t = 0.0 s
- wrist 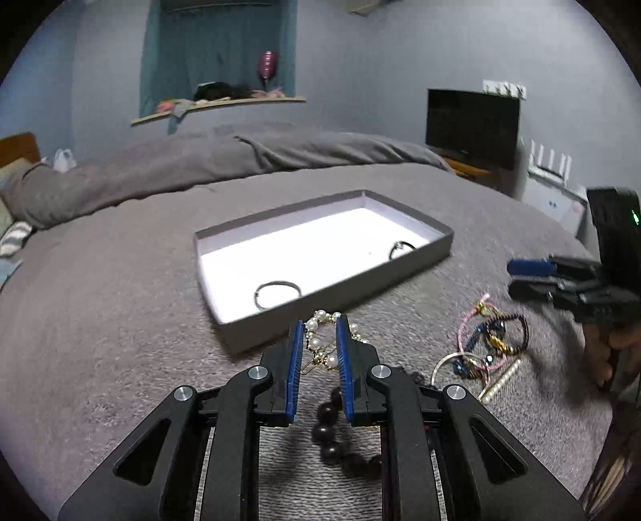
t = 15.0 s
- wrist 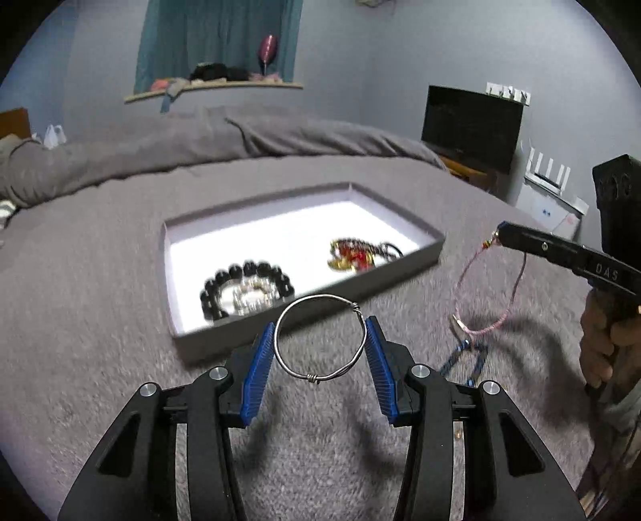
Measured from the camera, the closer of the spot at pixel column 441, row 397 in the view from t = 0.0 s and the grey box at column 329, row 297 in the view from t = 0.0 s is the spot at pixel column 441, row 397 in the view from t = 0.0 s.
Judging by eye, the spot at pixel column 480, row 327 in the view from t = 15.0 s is 19.4 centimeters from the camera.
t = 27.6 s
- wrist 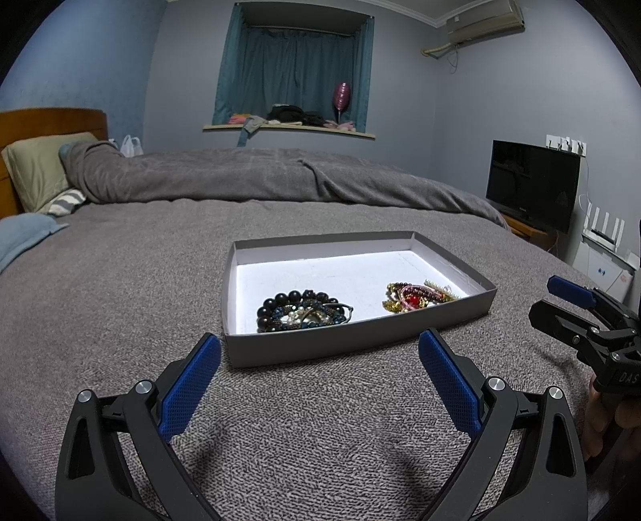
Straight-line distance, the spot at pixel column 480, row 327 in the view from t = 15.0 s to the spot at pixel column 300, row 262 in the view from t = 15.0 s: 19.8 centimeters.
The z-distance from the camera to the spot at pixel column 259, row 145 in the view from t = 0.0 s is 65.8 centimeters.
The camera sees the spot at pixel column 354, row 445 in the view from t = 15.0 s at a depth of 11.7 centimeters.
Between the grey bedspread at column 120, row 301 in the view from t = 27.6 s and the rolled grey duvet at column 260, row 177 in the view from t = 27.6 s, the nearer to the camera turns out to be the grey bedspread.
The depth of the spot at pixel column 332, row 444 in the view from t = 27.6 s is 12.0 centimeters.
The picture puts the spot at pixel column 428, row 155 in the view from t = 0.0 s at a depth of 84.5 centimeters.
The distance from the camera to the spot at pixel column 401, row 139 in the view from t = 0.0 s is 195.9 centimeters.
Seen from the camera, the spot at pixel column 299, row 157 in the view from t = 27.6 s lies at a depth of 113.3 centimeters.
